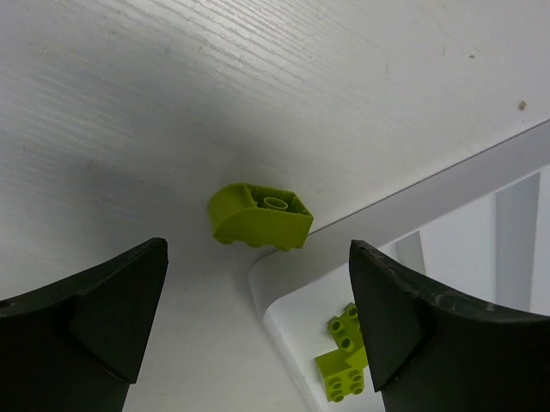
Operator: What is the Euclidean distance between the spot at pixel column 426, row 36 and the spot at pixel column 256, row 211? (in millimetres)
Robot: 128 millimeters
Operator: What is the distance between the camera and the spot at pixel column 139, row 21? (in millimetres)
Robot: 141 millimeters
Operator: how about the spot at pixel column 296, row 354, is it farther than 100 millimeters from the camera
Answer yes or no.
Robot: yes
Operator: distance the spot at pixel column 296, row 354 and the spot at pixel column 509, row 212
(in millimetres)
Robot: 183 millimeters
